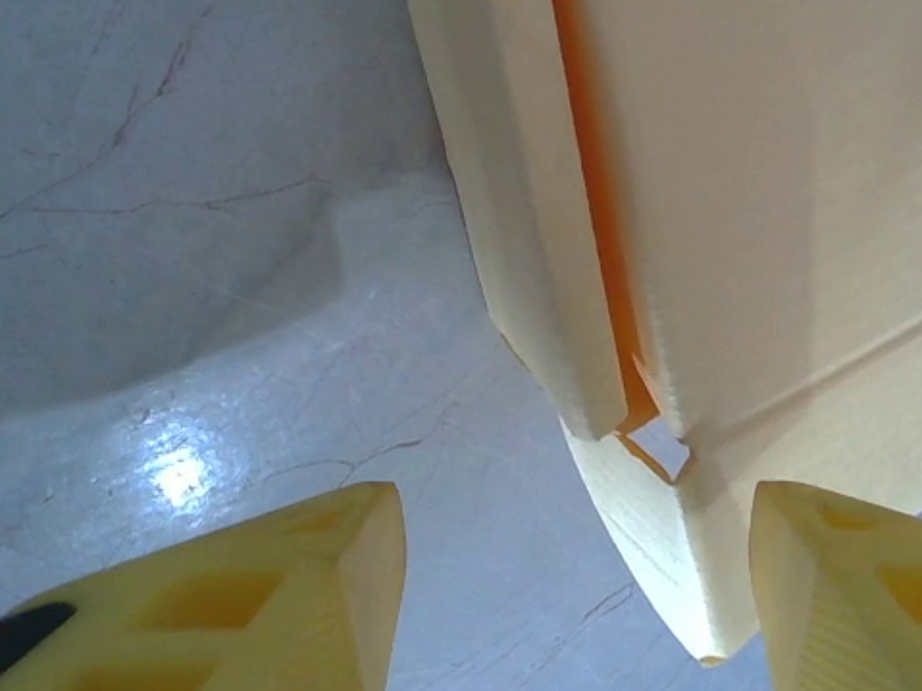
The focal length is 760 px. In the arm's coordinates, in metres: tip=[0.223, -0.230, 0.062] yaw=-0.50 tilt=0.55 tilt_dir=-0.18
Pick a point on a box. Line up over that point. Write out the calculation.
Box: pixel (832, 120)
Spot straight below the gripper: (442, 376)
Error right in the picture ≈ 0.035 m
Error up in the picture ≈ 0.047 m
Picture right, in the arm's axes = (cos(yaw), sin(yaw)) = (cos(-0.50), sin(-0.50)) = (0.878, -0.479)
Picture up, in the arm's axes = (-sin(yaw), cos(yaw)) = (0.479, 0.878)
Move = error right × picture right + error up × picture up = 0.035 × (0.878, -0.479) + 0.047 × (0.479, 0.878) = (0.053, 0.025) m
Goal = tip + move = (0.223, -0.230) + (0.053, 0.025) = (0.276, -0.205) m
Length of the move = √(0.053² + 0.025²) = 0.059 m
Lined up already (within 0.02 m)? 0.059 ≥ 0.02, so no
